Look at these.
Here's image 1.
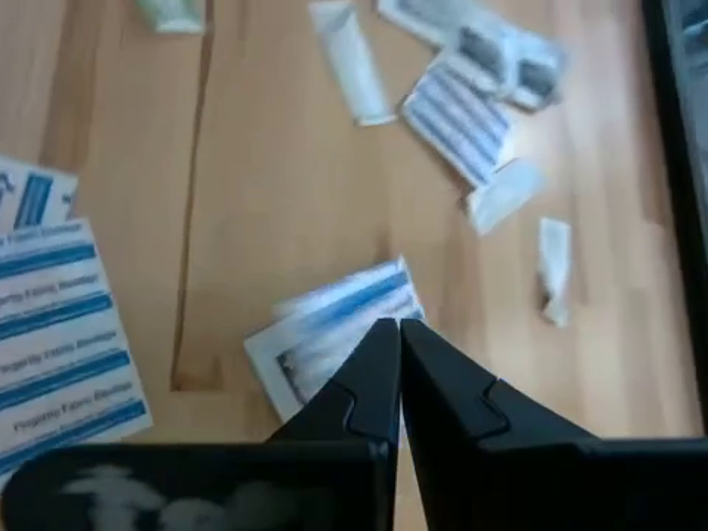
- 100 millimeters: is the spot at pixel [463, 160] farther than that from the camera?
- Yes
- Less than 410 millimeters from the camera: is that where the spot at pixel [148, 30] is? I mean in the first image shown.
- Yes
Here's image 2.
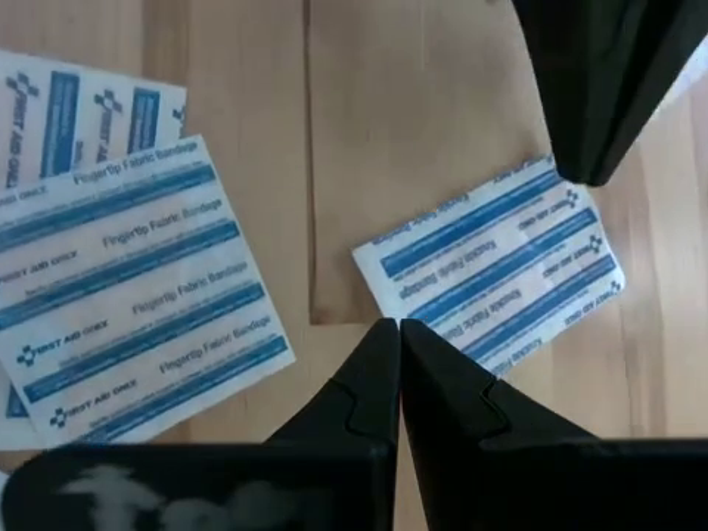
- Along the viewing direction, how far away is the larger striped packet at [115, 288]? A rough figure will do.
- 115 millimeters
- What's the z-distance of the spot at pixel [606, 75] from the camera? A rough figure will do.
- 114 millimeters
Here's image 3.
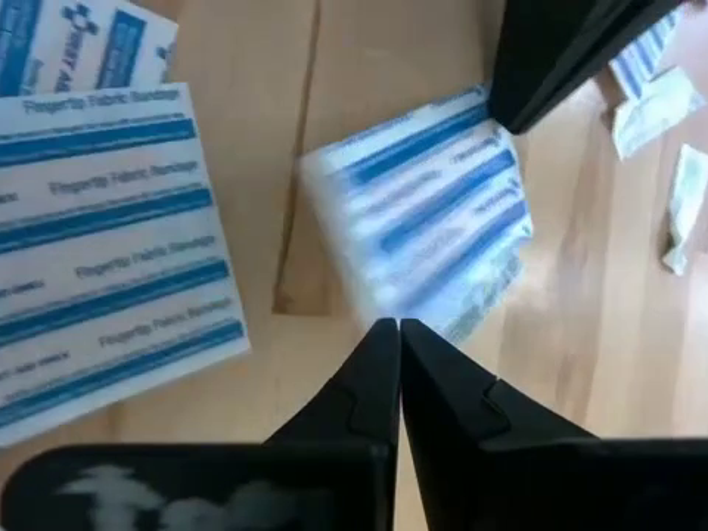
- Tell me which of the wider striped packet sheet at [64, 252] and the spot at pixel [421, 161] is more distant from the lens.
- The spot at pixel [421, 161]
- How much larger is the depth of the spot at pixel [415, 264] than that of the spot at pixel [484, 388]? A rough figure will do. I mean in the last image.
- 70 millimeters
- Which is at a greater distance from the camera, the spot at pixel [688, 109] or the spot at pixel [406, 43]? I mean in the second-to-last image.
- The spot at pixel [688, 109]
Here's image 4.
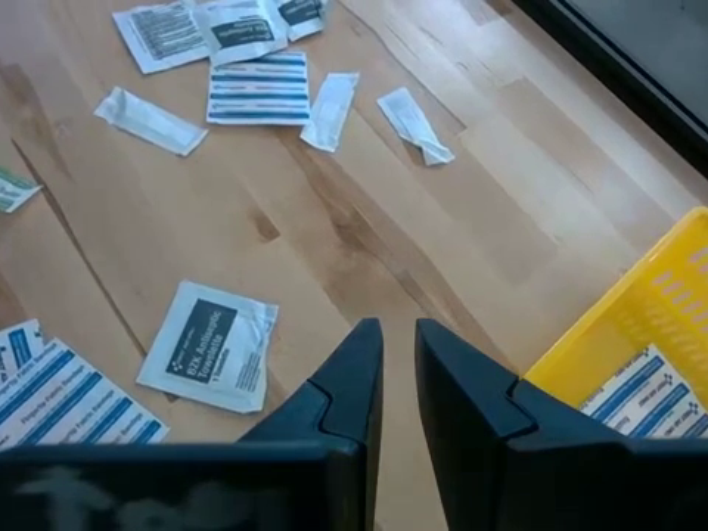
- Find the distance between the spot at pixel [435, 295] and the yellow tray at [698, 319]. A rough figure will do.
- 147 millimeters
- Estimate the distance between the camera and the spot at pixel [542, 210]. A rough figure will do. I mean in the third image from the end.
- 166 millimeters
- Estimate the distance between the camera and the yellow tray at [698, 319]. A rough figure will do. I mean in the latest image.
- 258 millimeters
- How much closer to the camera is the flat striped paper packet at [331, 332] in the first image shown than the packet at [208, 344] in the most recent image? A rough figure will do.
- 41 millimeters
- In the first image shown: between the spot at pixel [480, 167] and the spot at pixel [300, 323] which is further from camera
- The spot at pixel [480, 167]
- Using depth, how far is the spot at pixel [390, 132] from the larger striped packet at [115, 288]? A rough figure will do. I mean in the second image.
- 88 millimeters
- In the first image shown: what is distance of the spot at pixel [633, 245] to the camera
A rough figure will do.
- 320 millimeters
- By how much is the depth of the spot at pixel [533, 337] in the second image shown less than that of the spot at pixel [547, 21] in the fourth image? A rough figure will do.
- 203 millimeters
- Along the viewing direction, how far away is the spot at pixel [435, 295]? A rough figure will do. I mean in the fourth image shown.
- 253 millimeters
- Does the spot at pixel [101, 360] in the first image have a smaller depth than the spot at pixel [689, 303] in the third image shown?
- Yes
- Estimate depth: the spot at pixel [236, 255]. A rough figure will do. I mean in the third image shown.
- 117 millimeters
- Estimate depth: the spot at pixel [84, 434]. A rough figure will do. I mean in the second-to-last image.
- 103 millimeters
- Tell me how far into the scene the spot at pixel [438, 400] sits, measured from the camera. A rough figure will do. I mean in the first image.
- 73 millimeters
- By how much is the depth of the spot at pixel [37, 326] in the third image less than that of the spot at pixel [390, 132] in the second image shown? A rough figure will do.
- 50 millimeters
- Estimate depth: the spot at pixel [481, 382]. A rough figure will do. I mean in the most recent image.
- 74 millimeters
